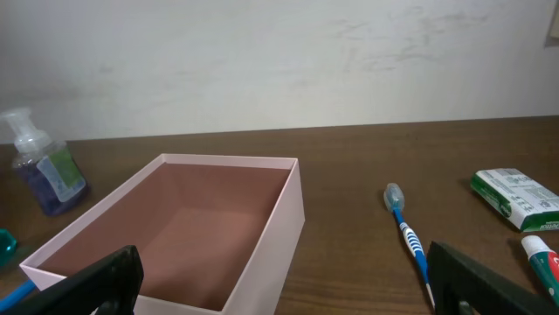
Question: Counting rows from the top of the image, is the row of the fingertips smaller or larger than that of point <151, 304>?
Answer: The row number is smaller for the fingertips.

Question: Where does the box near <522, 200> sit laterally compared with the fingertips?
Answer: My estimate is 26.6 centimetres to the right.

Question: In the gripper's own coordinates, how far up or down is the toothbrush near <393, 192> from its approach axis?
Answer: You'd move 12.0 centimetres down.

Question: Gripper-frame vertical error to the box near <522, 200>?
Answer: It's 10.0 centimetres down.

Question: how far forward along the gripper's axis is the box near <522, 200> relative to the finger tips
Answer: The box near <522, 200>: 18.8 centimetres.

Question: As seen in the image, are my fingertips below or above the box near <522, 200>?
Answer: In the image, the fingertips are below the box near <522, 200>.

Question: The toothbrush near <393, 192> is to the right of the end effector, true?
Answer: yes

